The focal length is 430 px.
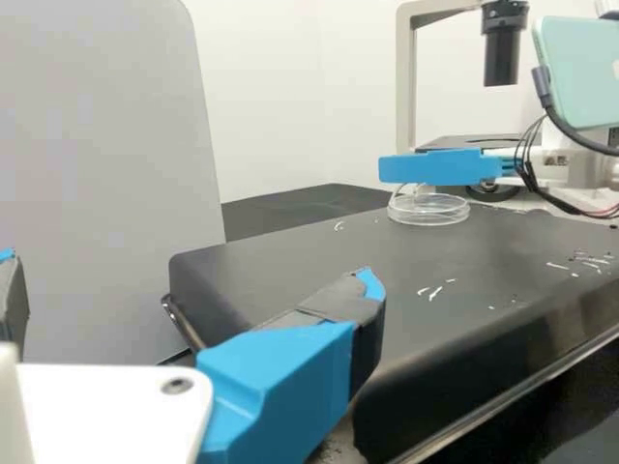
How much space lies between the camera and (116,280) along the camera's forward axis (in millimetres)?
421

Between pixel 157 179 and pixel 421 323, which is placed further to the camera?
pixel 157 179

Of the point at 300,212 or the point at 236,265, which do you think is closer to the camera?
the point at 236,265

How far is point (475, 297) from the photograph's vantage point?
0.278m

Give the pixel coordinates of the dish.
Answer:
(427,205)

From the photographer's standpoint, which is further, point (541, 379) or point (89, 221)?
point (89, 221)

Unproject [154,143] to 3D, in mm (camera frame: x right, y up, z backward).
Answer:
(-149, 88, -423)

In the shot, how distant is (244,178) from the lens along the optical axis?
139.7cm

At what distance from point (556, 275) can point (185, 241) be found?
0.341 metres

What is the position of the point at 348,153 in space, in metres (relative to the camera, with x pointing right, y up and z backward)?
(0.143, 0.280, -1.497)

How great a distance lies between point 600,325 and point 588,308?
0.022m

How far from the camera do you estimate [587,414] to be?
338 mm

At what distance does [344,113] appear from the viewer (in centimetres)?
145.9

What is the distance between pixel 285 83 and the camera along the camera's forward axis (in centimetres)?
141.2

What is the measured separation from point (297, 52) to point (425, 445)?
54.64 inches

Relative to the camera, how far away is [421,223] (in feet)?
1.494

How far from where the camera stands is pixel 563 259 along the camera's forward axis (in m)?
0.332

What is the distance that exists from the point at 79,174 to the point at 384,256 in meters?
0.277
